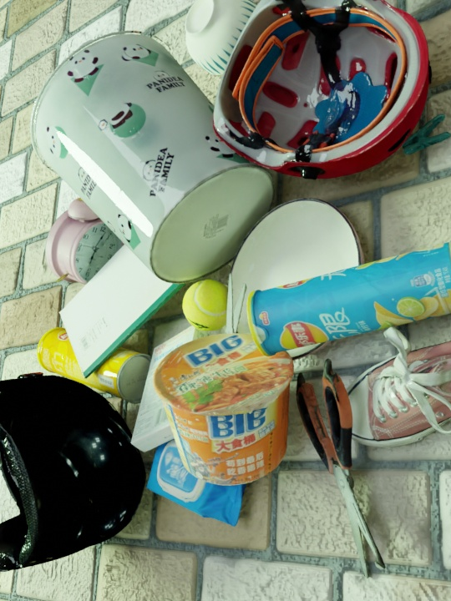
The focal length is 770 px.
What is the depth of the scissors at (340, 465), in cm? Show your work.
Edges: (301, 374), (369, 576)
Actual span parallel to the image plane ≈ 21.8 cm
Apparent span = √((369 - 301)² + (576 - 374)²) = 213 px
Depth = focal length × actual span / apparent span = 770 × 21.8 / 213 = 78.8 cm
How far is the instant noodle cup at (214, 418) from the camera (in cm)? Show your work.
Edges: (226, 333), (226, 485)
Actual span parallel to the image plane ≈ 16.6 cm
Apparent span = 485 - 333 = 152 px
Depth = focal length × actual span / apparent span = 770 × 16.6 / 152 = 84.1 cm
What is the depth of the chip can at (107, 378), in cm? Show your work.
Edges: (37, 346), (145, 381)
Actual span parallel to the image plane ≈ 16.4 cm
Apparent span = √((145 - 37)² + (381 - 346)²) = 114 px
Depth = focal length × actual span / apparent span = 770 × 16.4 / 114 = 110.8 cm
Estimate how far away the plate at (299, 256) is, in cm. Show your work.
Edges: (223, 329), (360, 245)
Actual span parallel to the image plane ≈ 18.6 cm
Apparent span = √((360 - 223)² + (329 - 245)²) = 161 px
Depth = focal length × actual span / apparent span = 770 × 18.6 / 161 = 89.0 cm
